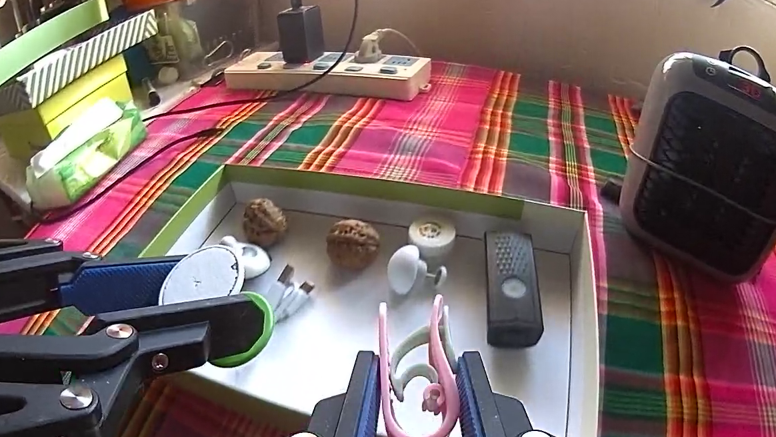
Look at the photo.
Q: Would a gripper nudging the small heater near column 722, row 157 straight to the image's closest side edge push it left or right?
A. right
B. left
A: A
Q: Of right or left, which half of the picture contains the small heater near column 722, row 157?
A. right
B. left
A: A
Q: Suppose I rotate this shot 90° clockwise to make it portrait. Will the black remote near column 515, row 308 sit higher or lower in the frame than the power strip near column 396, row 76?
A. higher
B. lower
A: B
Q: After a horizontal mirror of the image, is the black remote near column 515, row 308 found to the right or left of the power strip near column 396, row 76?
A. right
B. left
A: B
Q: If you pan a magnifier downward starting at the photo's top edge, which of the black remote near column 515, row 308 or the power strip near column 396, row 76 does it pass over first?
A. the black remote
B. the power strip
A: B
